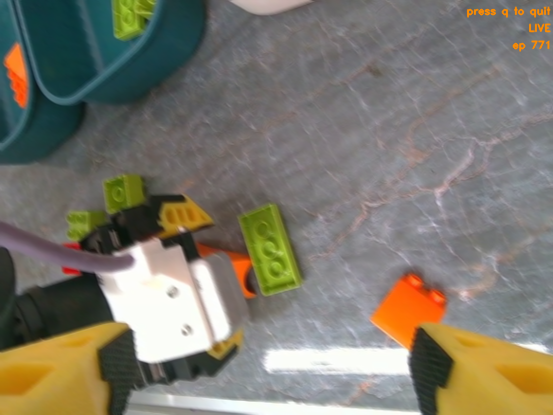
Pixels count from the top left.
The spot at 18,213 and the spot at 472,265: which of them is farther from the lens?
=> the spot at 18,213
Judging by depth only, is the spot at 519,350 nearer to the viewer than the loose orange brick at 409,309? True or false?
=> true
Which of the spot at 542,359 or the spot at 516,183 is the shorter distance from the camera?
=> the spot at 542,359
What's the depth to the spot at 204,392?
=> 33.1cm
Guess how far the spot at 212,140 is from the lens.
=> 31.5cm
